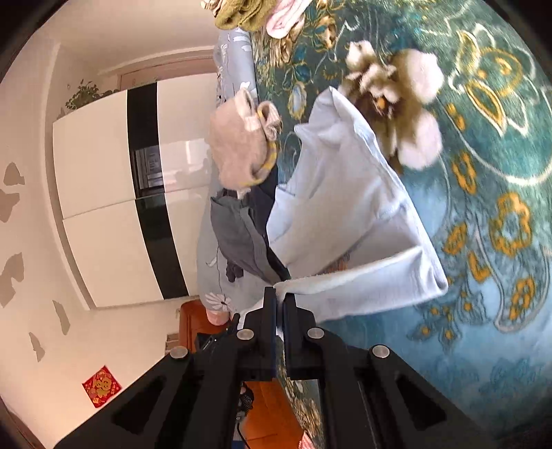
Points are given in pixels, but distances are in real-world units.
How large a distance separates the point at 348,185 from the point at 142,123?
1923mm

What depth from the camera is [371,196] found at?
0.18m

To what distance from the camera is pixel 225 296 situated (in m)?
1.18

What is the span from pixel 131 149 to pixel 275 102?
65.88 inches

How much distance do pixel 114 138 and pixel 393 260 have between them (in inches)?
83.47

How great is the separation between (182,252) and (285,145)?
168.8 centimetres

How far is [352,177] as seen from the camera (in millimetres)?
204

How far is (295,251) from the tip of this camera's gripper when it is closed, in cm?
26.3

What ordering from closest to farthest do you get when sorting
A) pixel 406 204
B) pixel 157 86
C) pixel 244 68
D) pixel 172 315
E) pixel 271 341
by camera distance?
pixel 271 341, pixel 406 204, pixel 244 68, pixel 157 86, pixel 172 315

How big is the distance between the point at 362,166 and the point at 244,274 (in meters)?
0.67

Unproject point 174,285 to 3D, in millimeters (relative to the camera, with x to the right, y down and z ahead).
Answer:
(-1018, 485, 1915)

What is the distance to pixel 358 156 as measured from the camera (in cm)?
18.6

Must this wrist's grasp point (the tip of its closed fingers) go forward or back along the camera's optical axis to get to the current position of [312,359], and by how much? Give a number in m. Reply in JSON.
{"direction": "back", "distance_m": 0.060}

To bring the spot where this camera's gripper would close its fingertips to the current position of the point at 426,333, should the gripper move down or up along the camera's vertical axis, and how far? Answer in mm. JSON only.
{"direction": "down", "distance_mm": 54}

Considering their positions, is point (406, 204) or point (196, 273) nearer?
point (406, 204)

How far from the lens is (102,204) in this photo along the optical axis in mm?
1462

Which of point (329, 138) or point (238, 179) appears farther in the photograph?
point (238, 179)

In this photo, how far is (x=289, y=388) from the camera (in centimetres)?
77.0

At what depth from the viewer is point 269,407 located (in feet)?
2.70

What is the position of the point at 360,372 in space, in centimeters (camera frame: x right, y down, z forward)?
(3.2, 5.0, 6.3)

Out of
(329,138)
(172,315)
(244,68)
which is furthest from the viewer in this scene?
(172,315)

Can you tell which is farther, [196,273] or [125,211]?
[196,273]

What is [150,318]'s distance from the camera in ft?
5.73

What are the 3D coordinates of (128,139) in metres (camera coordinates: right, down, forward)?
(-1.285, -0.853, 1.369)

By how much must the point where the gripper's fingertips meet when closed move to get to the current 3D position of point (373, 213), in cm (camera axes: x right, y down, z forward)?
(9.4, -6.0, 6.1)

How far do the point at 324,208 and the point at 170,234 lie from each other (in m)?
1.77

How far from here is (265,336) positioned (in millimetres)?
82
